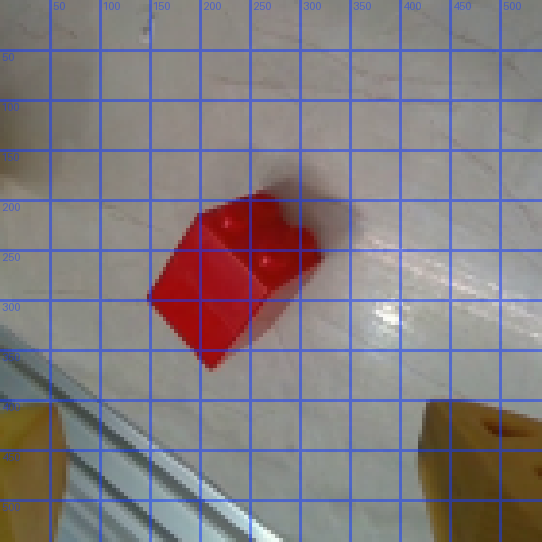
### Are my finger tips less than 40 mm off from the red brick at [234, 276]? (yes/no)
No.

